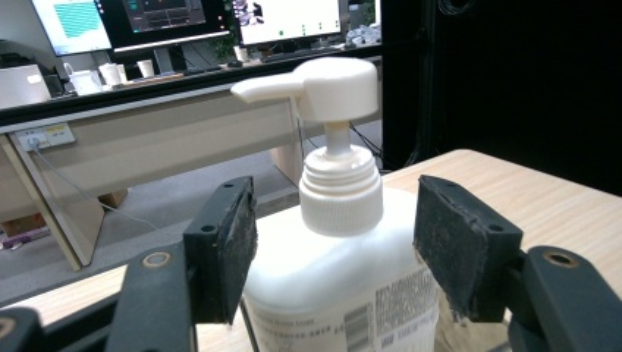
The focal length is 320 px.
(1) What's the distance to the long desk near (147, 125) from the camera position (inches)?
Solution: 57.1 in
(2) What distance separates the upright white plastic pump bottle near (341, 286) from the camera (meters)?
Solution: 0.124 m
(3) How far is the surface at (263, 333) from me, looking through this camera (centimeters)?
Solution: 13.3 cm
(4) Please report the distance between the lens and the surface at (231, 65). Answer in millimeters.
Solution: 1741 mm
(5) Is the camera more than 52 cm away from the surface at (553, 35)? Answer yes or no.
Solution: yes
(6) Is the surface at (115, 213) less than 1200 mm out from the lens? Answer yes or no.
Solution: no
